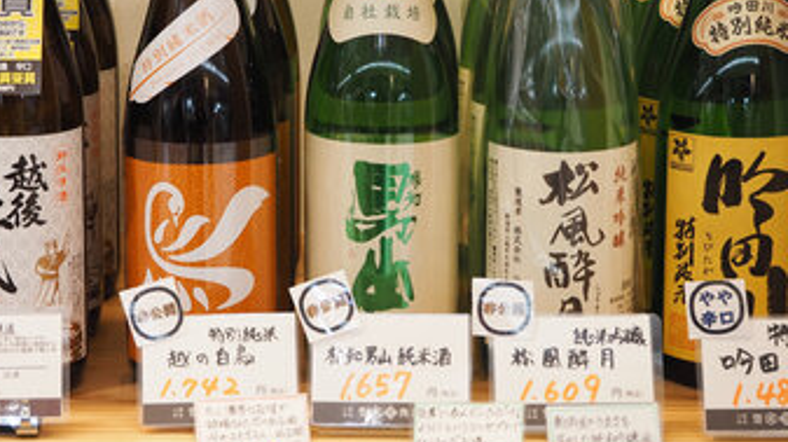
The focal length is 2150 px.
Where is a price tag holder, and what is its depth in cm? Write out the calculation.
Position in the image: (578, 363)
Endpoints: (492, 375), (658, 351)
Apparent span = sqrt((658 - 492)**2 + (375 - 351)**2) = 168 px
Real span ~ 7.8 cm
Depth = focal length * real span / apparent span = 2150 * 7.8 / 168 = 99.8 cm
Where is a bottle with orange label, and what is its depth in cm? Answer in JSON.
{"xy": [199, 99], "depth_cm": 105.4}
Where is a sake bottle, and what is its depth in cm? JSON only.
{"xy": [12, 127], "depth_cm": 104.7}
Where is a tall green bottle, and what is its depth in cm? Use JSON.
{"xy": [562, 87], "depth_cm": 106.5}
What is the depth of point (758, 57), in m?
1.06
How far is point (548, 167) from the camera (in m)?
1.03
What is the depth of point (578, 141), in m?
1.06
